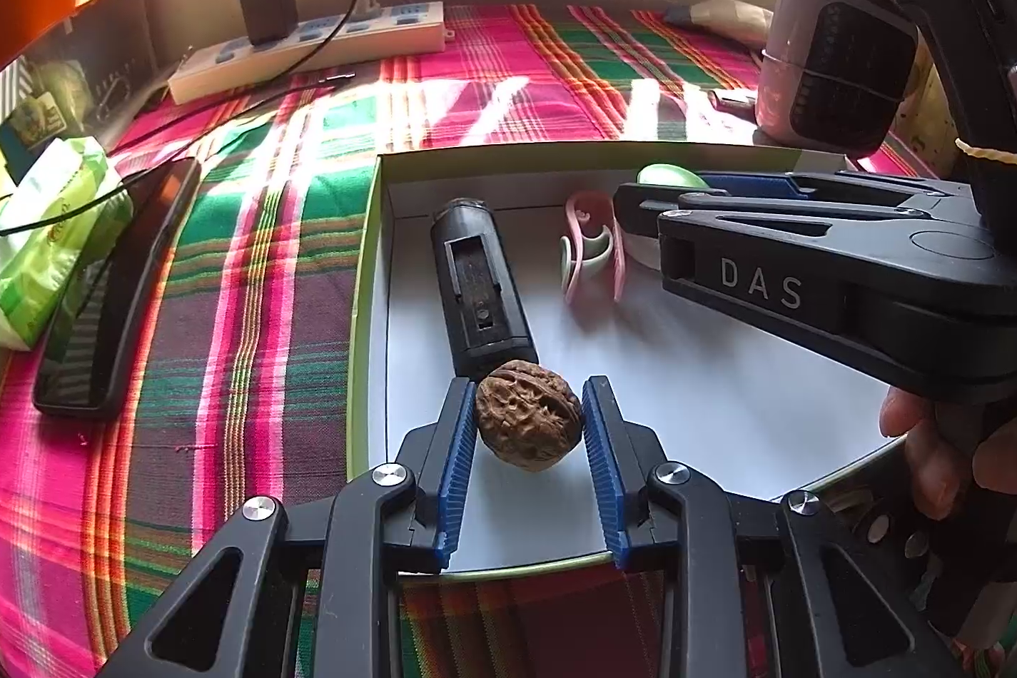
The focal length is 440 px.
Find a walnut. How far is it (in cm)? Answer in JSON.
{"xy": [530, 416], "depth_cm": 10.5}
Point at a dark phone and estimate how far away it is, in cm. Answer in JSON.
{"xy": [165, 193], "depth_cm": 17.7}
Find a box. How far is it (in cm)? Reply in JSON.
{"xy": [761, 412], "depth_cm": 13.7}
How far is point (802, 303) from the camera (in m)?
0.061
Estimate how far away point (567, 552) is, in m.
0.107
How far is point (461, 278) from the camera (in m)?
0.141
